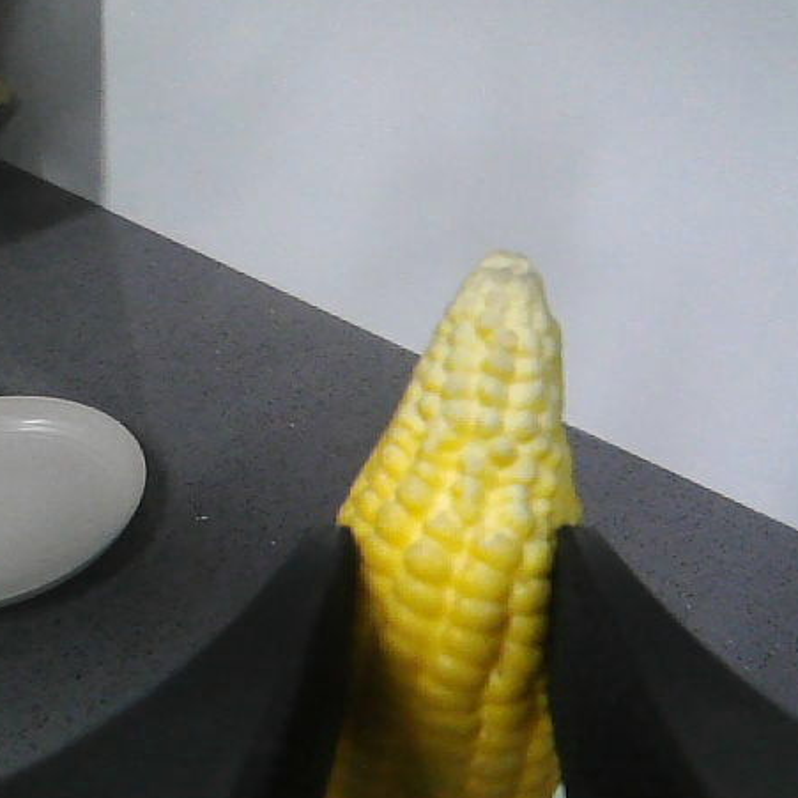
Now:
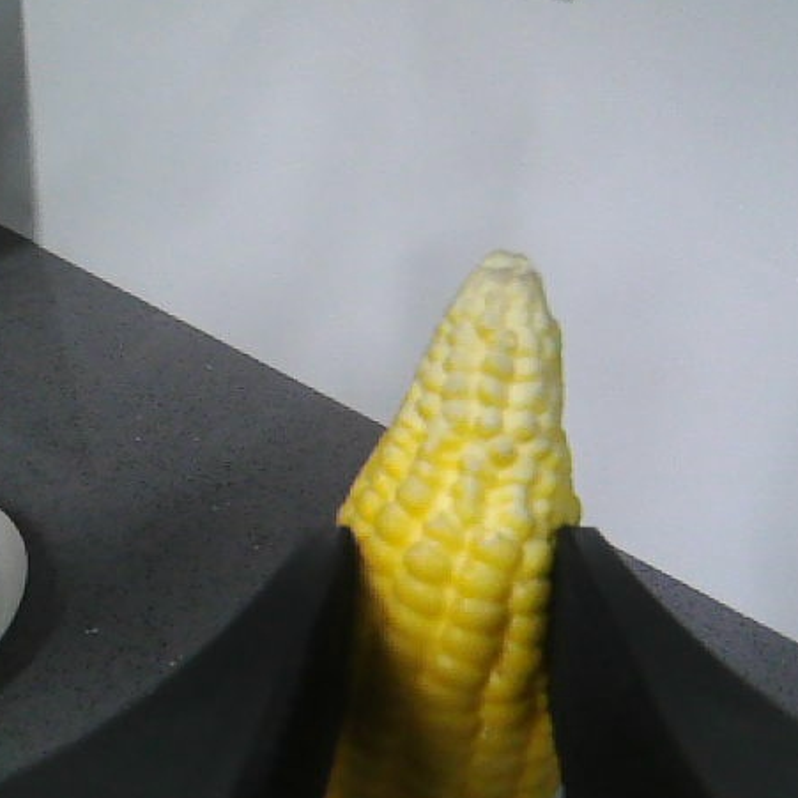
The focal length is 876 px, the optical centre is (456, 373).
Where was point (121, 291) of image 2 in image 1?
[185, 248]
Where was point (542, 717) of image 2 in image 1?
moved
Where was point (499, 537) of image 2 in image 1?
moved
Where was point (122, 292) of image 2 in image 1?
[186, 250]
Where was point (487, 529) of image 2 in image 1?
moved
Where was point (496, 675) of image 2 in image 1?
on the gripper
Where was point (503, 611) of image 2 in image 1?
on the gripper
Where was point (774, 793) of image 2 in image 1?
on the gripper
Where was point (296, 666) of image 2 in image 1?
on the gripper
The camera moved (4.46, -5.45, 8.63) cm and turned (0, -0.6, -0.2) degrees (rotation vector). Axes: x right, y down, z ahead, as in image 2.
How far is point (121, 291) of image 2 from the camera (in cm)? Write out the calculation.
In image 1: (185, 248)
Lens distortion: small
With the camera's turn undone = (185, 248) rotated by (0, 0.6, 0.2) degrees = (195, 247)
Parallax in x = 195 − 121 = 74 px
Pixels from centre = 195 − 456 = -261 px
Depth = (focal length × move right − pixels from centre × move ahead) / parallax = (876 × 4.46 − (-261) × 8.63) / 74 = (3906.96 − (-2252.43)) / 74 = 6159.39 / 74 = 83.2 cm
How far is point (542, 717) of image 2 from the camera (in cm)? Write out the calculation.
In image 1: it moved, so can't triangulate
Depth ≈ 11.2 cm
